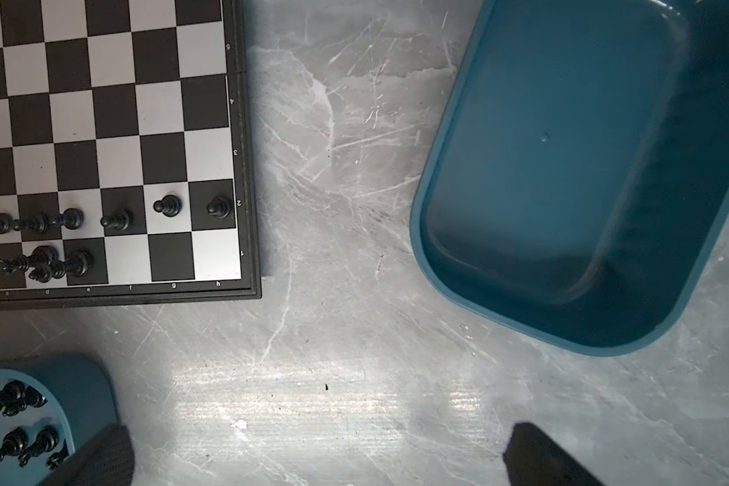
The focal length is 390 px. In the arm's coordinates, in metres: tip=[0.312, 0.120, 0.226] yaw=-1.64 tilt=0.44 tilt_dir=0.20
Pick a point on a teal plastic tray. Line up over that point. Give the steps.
Teal plastic tray: pixel (647, 9)
Spot straight below the gripper: (348, 277)
Error right in the image ≈ 0.211 m
Error up in the image ≈ 0.182 m
Image right, in the arm's axes = (cos(yaw), sin(yaw)) = (cos(-1.64), sin(-1.64)) = (-0.069, -0.998)
Image up, in the arm's axes = (-sin(yaw), cos(yaw)) = (0.998, -0.069)
Move = error right * image right + error up * image up = 0.211 * (-0.069, -0.998) + 0.182 * (0.998, -0.069) = (0.167, -0.223) m
Goal = tip + move = (0.312, 0.120) + (0.167, -0.223) = (0.479, -0.103) m
Distance to move = sqrt(0.167^2 + (-0.223)^2) = 0.279 m
Lined up before the move (within 0.02 m)? 0.279 >= 0.02, so no
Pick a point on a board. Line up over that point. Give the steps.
Board: pixel (60, 88)
Spot straight below the gripper: (348, 277)
Error right in the image ≈ -0.221 m
Error up in the image ≈ 0.140 m
Image right, in the arm's axes = (cos(yaw), sin(yaw)) = (cos(-1.64), sin(-1.64)) = (-0.069, -0.998)
Image up, in the arm's axes = (-sin(yaw), cos(yaw)) = (0.998, -0.069)
Move = error right * image right + error up * image up = -0.221 * (-0.069, -0.998) + 0.140 * (0.998, -0.069) = (0.155, 0.211) m
Goal = tip + move = (0.312, 0.120) + (0.155, 0.211) = (0.467, 0.331) m
Distance to move = sqrt(0.155^2 + 0.211^2) = 0.262 m
Lined up before the move (within 0.02 m)? 0.262 >= 0.02, so no
